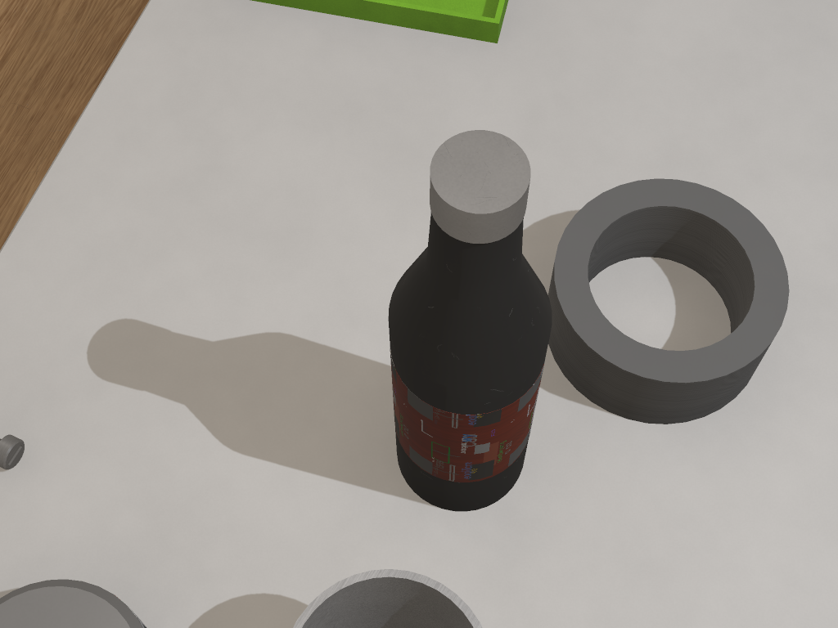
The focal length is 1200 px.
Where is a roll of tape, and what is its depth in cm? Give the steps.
Position in the image: (687, 240)
Endpoints: (643, 422), (691, 182)
Apparent size = sqrt((691 - 643)**2 + (422 - 182)**2) = 245 px
Actual size ~ 11.6 cm
Depth = focal length * actual size / apparent size = 1200 * 11.6 / 245 = 56.8 cm
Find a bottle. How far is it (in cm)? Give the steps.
Position in the image: (469, 330)
Endpoints: (389, 320), (551, 320)
Apparent size = 551 - 389 = 162 px
Actual size ~ 5.9 cm
Depth = focal length * actual size / apparent size = 1200 * 5.9 / 162 = 43.7 cm
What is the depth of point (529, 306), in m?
0.41
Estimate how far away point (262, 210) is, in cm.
62.2
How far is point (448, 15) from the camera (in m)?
0.66
